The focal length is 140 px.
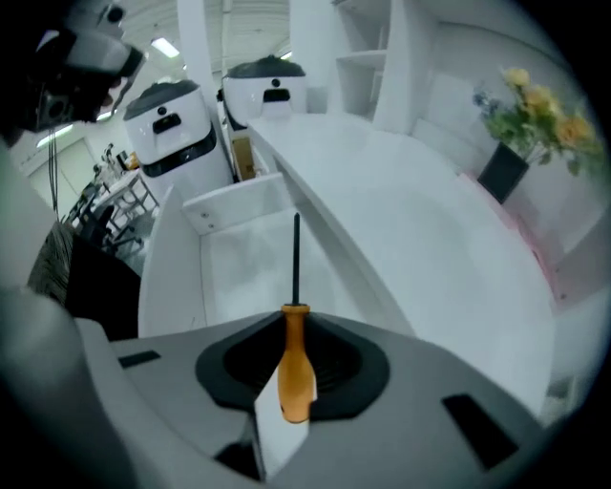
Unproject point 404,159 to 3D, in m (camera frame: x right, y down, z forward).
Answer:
(0.218, -0.177, 0.238)

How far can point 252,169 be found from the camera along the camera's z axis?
710 mm

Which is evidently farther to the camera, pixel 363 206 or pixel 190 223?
pixel 190 223

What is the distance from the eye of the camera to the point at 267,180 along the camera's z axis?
0.255m

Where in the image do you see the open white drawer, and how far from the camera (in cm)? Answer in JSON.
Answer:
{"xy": [234, 258], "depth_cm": 24.8}

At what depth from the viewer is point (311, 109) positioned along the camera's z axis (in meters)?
0.817

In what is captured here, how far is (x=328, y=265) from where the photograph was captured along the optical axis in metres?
0.247

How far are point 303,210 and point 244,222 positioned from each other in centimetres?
13.0

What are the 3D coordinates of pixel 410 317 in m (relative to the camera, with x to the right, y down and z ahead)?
(0.079, 0.053, 0.082)

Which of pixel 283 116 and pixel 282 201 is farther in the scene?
pixel 283 116

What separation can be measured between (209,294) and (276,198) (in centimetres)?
22.0

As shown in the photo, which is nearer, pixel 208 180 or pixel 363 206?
pixel 363 206

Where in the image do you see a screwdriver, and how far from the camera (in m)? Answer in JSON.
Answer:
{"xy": [293, 354], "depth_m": 0.100}

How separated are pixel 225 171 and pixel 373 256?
115.6cm

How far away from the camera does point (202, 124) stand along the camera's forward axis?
0.624m

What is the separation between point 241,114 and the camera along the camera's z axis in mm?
665

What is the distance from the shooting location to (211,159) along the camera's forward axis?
0.788 m

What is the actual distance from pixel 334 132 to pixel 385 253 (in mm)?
362

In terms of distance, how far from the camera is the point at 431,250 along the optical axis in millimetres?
113
